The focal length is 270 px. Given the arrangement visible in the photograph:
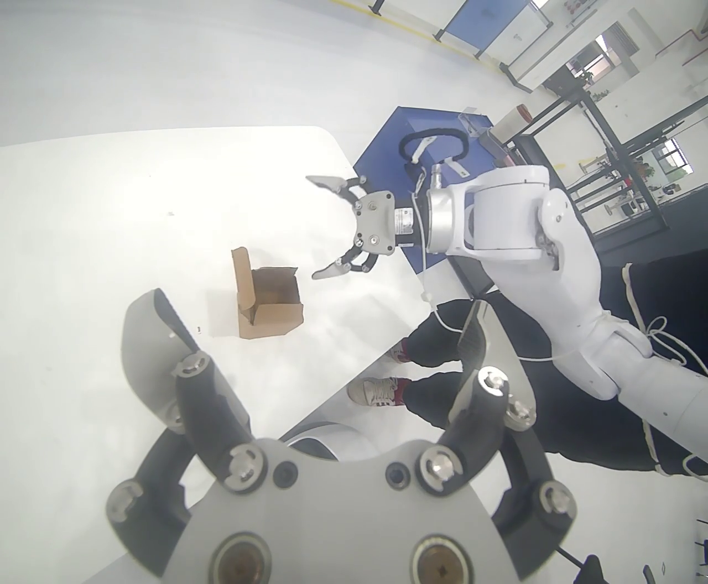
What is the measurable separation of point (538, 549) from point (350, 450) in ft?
2.871

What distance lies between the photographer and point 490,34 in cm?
387.5

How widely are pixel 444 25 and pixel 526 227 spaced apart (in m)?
5.162

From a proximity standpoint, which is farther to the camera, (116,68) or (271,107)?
(271,107)

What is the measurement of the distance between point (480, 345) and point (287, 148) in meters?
0.675

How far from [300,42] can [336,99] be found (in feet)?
2.061

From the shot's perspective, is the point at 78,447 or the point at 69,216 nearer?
the point at 78,447

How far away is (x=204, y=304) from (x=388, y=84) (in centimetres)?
303.1

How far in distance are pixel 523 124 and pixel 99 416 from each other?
1.325 meters

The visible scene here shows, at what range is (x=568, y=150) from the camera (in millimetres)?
4157

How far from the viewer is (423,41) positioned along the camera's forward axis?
11.259ft

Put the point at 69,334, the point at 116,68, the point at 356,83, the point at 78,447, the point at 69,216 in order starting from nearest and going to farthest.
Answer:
1. the point at 78,447
2. the point at 69,334
3. the point at 69,216
4. the point at 116,68
5. the point at 356,83

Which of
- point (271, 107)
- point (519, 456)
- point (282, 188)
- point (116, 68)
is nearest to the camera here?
point (519, 456)

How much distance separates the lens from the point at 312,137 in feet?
2.261

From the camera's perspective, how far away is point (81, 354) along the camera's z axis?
1.072ft

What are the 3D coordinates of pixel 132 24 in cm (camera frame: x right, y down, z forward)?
(-124.4, -157.3, 136.3)

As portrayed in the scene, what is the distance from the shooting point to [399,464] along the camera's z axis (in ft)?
0.197

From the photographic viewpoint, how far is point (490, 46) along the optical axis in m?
4.118

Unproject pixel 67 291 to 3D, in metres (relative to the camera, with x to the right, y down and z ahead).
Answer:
(-0.381, -0.001, 0.341)

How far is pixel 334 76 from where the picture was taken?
214.4 centimetres

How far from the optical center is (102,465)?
0.979 feet

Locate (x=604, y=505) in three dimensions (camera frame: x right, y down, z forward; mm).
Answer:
(2195, 1797, 1962)

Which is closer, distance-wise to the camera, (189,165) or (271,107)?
(189,165)
